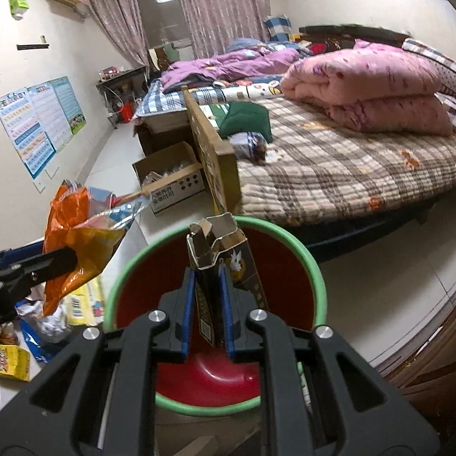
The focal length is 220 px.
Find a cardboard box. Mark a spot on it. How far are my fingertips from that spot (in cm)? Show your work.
Where the fingertips would meet: pixel (209, 279), depth ~ 12.9 cm
Cardboard box: pixel (178, 186), depth ~ 103.7 cm
Ahead = object depth - fingertip depth = 103.7 - 12.9 = 90.8 cm
Right of the fingertips ~ -14.2 cm
Down from the fingertips ~ -20.2 cm
Straight-line distance = sqrt(ahead**2 + right**2 + down**2) = sqrt(90.8**2 + (-14.2)**2 + (-20.2)**2) = 94.1 cm
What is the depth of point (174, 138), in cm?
106.5
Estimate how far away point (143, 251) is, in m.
0.28
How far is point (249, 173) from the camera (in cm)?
39.1
